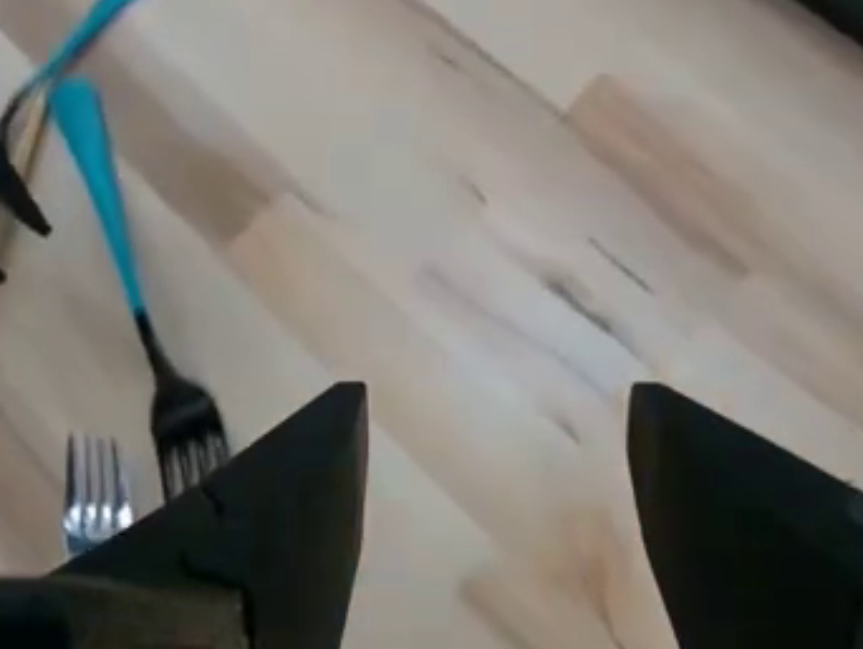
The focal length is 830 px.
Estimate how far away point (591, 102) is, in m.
0.315
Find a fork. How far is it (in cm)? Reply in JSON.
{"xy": [99, 513], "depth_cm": 29.2}
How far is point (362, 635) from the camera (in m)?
0.271
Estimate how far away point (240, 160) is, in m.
0.326
